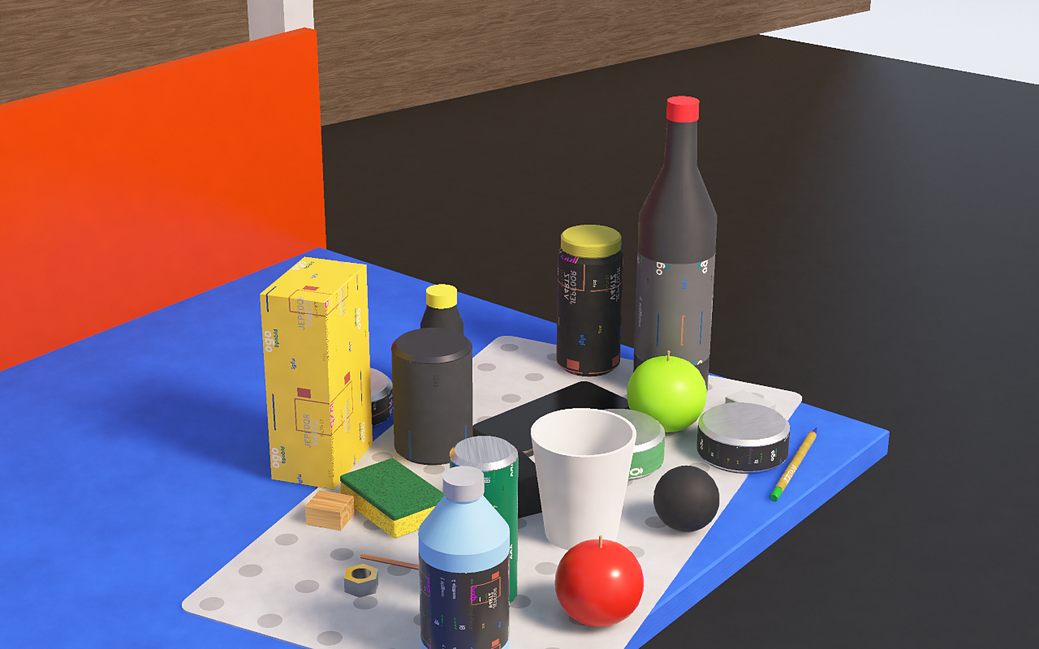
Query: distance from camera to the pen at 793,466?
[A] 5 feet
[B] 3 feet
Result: [A]
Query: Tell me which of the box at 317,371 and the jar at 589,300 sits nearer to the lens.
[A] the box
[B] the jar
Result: [A]
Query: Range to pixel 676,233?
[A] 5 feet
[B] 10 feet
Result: [A]
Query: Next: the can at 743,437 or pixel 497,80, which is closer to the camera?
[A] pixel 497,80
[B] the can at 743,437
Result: [B]
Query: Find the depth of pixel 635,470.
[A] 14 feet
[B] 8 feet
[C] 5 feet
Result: [C]
